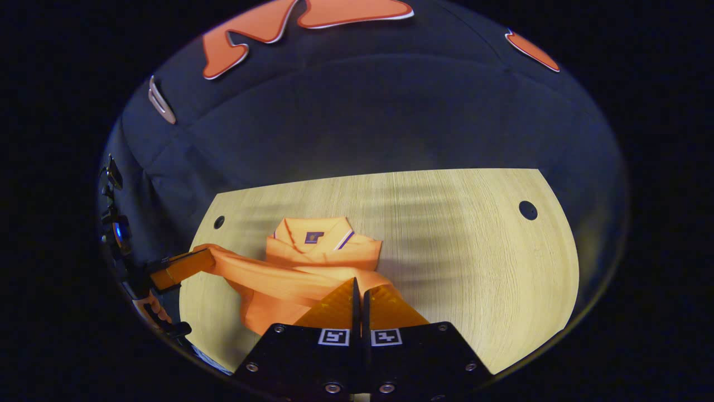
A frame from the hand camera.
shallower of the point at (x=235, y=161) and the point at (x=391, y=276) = the point at (x=391, y=276)
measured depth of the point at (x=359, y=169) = 420 mm
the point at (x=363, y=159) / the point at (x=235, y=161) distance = 360 mm
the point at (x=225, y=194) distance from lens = 555 mm
